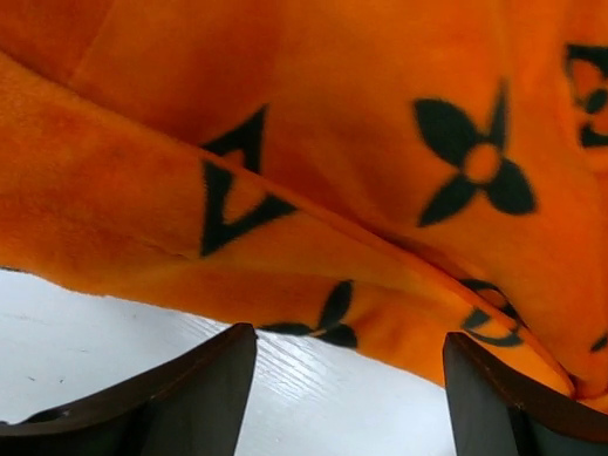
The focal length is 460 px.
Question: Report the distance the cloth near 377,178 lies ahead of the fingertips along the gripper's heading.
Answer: 43 mm

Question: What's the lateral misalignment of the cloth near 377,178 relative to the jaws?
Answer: right: 10 mm

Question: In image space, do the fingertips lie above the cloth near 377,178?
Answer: no

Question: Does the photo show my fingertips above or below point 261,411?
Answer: above

